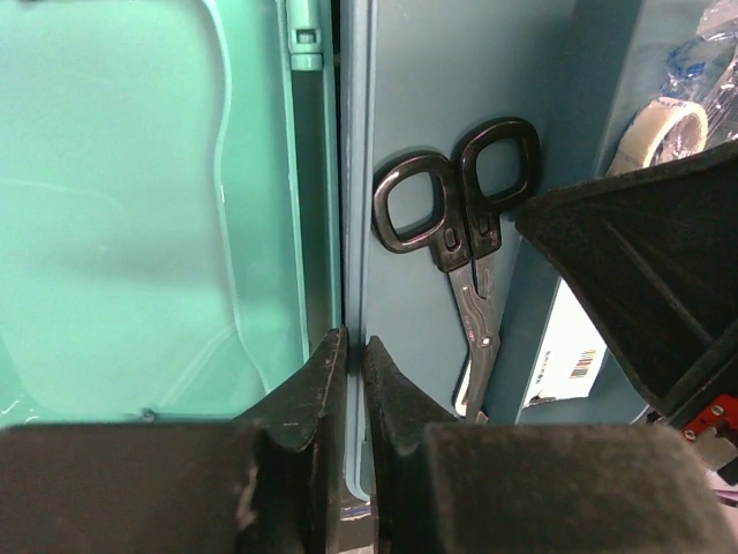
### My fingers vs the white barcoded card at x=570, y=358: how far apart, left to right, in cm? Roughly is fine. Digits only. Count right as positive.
9

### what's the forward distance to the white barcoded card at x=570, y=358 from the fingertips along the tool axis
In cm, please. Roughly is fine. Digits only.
2

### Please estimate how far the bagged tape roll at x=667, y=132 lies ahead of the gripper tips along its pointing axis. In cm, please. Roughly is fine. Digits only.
5

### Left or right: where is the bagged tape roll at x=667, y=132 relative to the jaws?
right

